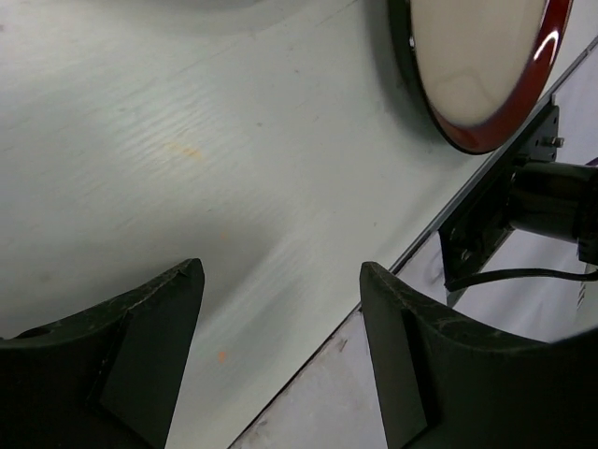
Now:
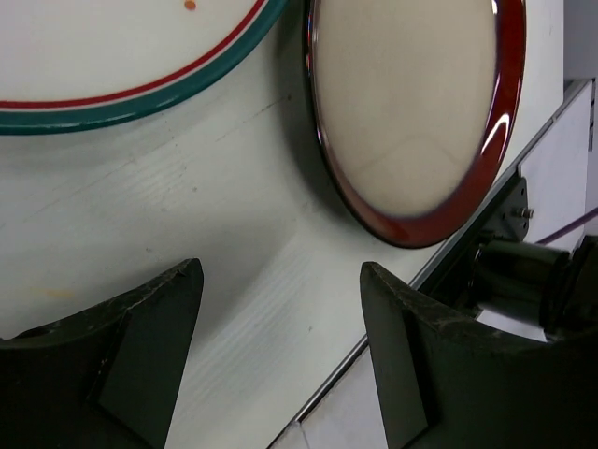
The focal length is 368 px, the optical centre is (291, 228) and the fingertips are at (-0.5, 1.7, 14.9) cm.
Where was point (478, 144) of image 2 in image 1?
[530, 52]
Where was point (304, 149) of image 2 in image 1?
[380, 48]
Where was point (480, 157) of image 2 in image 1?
[533, 64]
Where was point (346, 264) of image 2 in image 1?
[406, 167]
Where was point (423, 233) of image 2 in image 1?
[480, 139]
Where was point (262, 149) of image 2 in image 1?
[349, 41]
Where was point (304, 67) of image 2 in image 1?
out of view
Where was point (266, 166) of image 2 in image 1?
[351, 59]
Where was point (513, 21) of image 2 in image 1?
out of view
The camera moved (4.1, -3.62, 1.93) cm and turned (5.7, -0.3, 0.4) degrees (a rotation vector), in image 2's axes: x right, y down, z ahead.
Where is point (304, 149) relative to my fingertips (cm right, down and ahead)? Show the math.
Match in image 1: (380, 48)
Lens distortion: small
Corrected for the turn = (380, 48) rotated by (-5.7, 0.3, -0.4) degrees = (377, 91)
Parallax in x = 377 − 304 = 73 px
Pixels from centre = 377 − 291 = 86 px
Depth = (focal length × move right − pixels from centre × move ahead) / parallax = (368 × 4.1 − 86 × 1.93) / 73 = (1508.8 − 165.98) / 73 = 1342.82 / 73 = 18.4 cm
Right of the camera = (x − centre x) × depth / focal length = (304 − 291) × 18.4 / 368 = 0.7 cm
Down from the camera = (y − centre y) × depth / focal length = (149 − 228) × 18.4 / 368 = -3.9 cm
From the fingertips = (right, down, depth) − fingertips = (0.7, -3.9, 18.4) − (-0.5, 1.7, 14.9) = (1.2, -5.6, 3.5) cm
Between the fingers? no
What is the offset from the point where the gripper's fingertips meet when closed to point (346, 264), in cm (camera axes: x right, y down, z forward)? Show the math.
Match in image 1: (406, 167)
Lens distortion: small
Corrected for the turn = (406, 167) rotated by (-5.7, 0.3, -0.4) degrees = (406, 203)
Parallax in y = 203 − 264 = -61 px
Pixels from centre = 203 − 228 = -25 px
Depth = (focal length × move down − pixels from centre × move ahead) / parallax = (368 × (-3.62) − (-25) × 1.93) / (-61) = (-1332.16 − (-48.25)) / (-61) = -1283.91 / (-61) = 21.0 cm
Right of the camera = (x − centre x) × depth / focal length = (346 − 291) × 21.0 / 368 = 3.1 cm
Down from the camera = (y − centre y) × depth / focal length = (264 − 228) × 21.0 / 368 = 2.1 cm
From the fingertips = (right, down, depth) − fingertips = (3.1, 2.1, 21.0) − (-0.5, 1.7, 14.9) = (3.6, 0.4, 6.1) cm
Between the fingers? no
